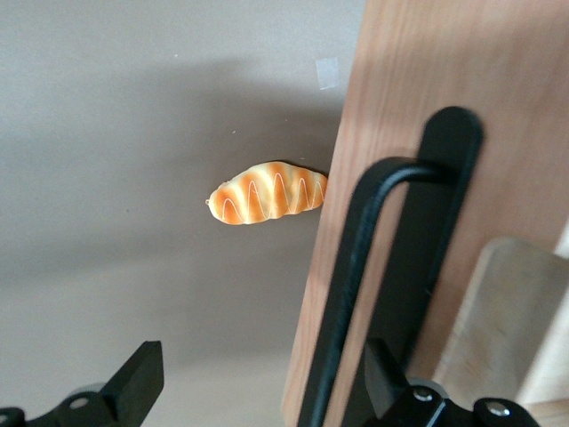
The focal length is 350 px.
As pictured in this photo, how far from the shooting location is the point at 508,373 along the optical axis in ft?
0.38

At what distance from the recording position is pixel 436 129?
5.33 inches

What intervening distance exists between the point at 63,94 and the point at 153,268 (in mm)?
190

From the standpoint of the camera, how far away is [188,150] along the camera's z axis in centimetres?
35.3

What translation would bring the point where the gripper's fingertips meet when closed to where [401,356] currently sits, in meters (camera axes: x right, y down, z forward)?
(0.061, 0.006, -0.018)

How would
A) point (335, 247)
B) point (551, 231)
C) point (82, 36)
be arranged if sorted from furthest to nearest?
point (82, 36), point (335, 247), point (551, 231)

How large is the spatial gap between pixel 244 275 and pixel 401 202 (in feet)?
0.97

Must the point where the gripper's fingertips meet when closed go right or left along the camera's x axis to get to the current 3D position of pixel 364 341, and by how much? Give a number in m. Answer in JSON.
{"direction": "right", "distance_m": 0.051}

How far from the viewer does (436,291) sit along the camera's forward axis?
0.440 feet

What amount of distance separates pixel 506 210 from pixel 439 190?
0.03 metres

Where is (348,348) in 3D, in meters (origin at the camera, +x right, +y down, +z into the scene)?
(0.033, 0.069, 0.184)

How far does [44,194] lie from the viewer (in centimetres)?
32.8

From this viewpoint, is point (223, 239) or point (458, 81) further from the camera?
point (223, 239)

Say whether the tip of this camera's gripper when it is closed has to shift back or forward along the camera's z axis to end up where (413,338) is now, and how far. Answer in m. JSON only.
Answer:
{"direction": "back", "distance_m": 0.022}

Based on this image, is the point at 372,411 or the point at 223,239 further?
the point at 223,239

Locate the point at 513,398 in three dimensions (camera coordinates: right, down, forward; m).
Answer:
(0.076, 0.061, 0.116)

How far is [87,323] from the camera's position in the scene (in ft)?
1.25

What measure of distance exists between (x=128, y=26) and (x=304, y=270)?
31.9 centimetres

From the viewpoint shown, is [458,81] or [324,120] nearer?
[458,81]

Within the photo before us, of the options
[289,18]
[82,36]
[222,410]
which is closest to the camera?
[82,36]

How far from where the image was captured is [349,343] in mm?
184

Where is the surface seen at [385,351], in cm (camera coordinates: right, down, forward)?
(3.8, 5.1, 13.1)

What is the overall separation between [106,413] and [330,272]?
0.15 m

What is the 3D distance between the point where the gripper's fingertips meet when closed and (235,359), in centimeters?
32.9

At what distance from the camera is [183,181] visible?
362 mm

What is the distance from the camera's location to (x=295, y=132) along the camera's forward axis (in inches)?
14.93

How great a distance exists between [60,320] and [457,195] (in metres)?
0.41
